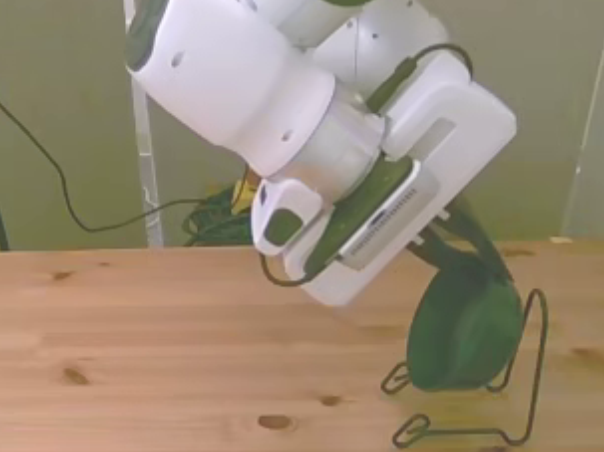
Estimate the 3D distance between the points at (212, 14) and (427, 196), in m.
0.202
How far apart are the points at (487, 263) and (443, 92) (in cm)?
15.2
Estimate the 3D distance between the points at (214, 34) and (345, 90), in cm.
10.2
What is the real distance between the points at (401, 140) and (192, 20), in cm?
16.6
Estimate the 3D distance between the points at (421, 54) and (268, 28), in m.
0.106
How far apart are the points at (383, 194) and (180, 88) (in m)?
0.170
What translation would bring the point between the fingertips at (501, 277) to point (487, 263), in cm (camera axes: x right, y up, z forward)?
-1.8, 1.0, -2.1
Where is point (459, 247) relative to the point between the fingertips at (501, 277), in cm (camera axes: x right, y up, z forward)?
-3.7, 2.3, -1.3
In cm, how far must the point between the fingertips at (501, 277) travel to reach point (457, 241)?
6.1
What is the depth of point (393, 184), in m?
0.568
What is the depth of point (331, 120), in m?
0.519
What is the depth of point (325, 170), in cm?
53.0
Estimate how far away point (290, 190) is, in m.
0.544
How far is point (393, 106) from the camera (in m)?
0.546
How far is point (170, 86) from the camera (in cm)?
50.0
